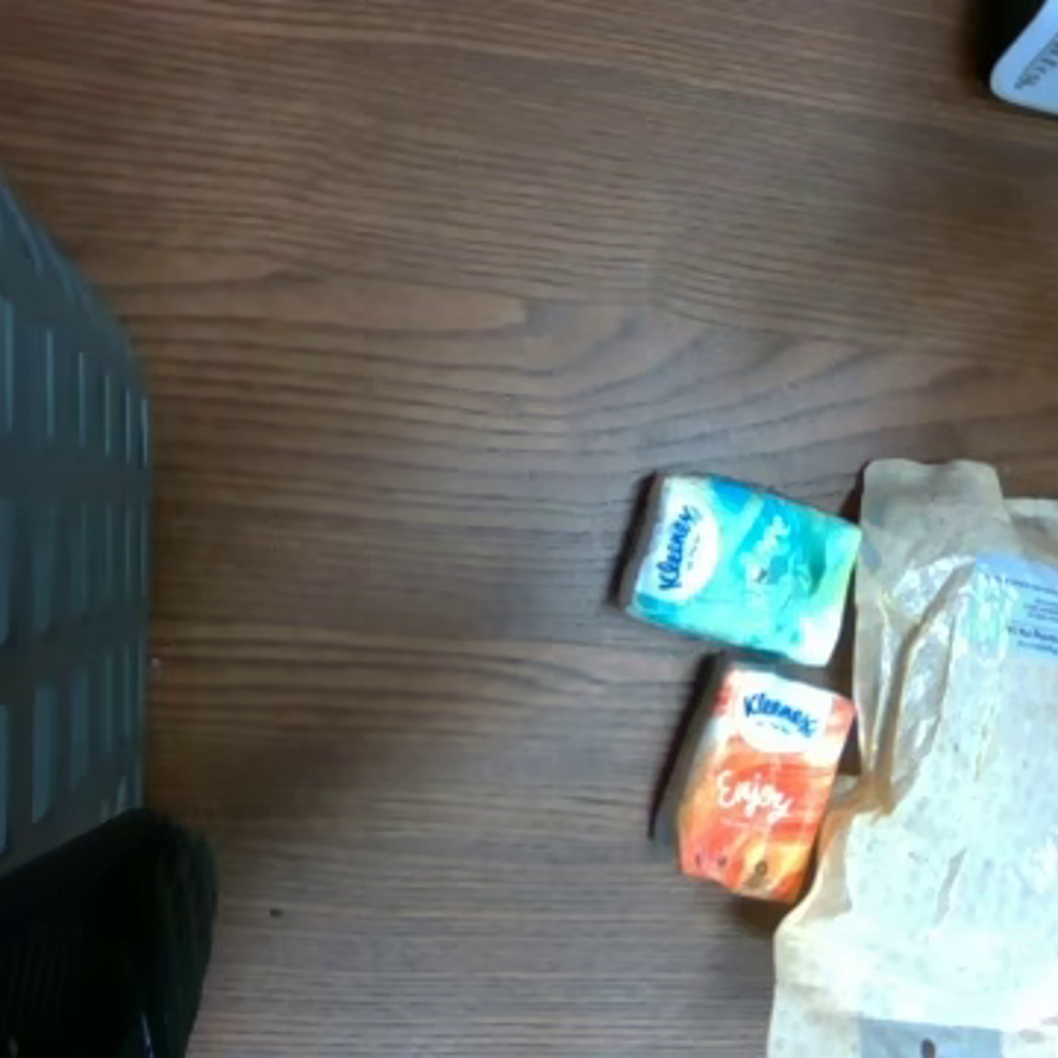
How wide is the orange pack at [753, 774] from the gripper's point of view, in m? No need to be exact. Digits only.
0.05
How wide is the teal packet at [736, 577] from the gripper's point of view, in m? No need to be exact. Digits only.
0.05
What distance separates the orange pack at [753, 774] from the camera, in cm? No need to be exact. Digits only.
33
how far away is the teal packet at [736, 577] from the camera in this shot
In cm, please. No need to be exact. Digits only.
33
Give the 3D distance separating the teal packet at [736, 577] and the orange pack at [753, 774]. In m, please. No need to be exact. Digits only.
0.07
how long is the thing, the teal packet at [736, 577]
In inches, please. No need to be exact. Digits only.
3
